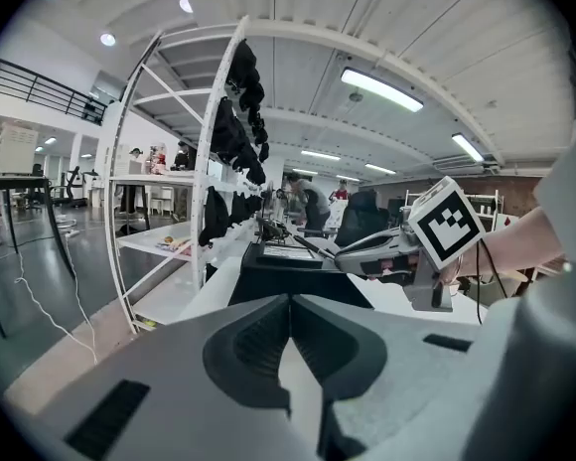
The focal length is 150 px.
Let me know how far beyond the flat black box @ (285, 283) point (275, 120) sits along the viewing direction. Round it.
Looks like 2.7 m.
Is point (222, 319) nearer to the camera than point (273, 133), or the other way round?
The nearer one is point (222, 319).
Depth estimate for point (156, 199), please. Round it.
About 3.0 m.
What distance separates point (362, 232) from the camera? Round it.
1.1 m.
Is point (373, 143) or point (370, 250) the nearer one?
The nearer one is point (370, 250).
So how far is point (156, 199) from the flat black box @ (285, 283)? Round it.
Straight line: 4.4 m.
